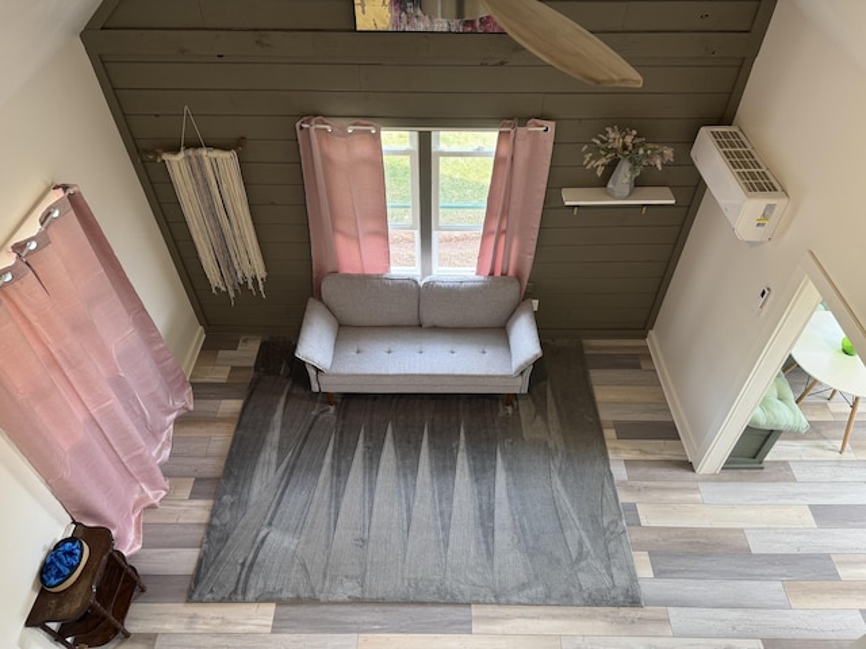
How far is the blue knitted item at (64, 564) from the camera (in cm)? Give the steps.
Edges: (80, 538), (47, 591)
Actual size ≈ 28.4 cm
Apparent size = √((80 - 47)² + (591 - 538)²) = 62 px
Focal length ≈ 630 px
Distance from the camera = focal length × actual size / apparent size = 630 × 28.4 / 62 = 288.6 cm
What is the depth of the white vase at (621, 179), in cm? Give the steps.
Edges: (631, 162), (614, 198)
Actual size ≈ 22.8 cm
Apparent size = √((631 - 614)² + (198 - 162)²) = 40 px
Distance from the camera = focal length × actual size / apparent size = 630 × 22.8 / 40 = 359.1 cm
